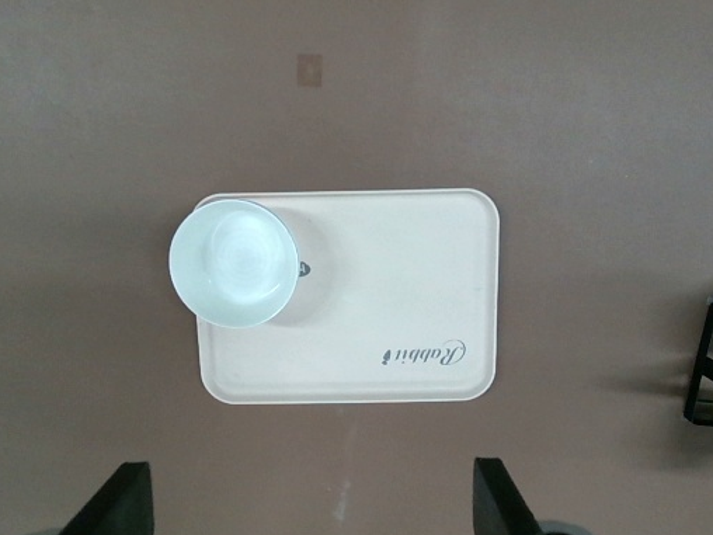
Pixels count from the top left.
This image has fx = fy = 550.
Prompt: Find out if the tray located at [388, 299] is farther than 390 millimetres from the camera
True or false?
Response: True.

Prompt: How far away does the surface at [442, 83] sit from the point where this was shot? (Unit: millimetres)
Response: 521

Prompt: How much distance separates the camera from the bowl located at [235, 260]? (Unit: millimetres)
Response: 535

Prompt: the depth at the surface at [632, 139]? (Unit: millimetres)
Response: 530

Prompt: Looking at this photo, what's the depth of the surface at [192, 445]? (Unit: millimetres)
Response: 592

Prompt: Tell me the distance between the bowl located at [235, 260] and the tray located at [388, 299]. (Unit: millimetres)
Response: 159

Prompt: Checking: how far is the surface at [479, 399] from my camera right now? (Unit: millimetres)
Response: 580

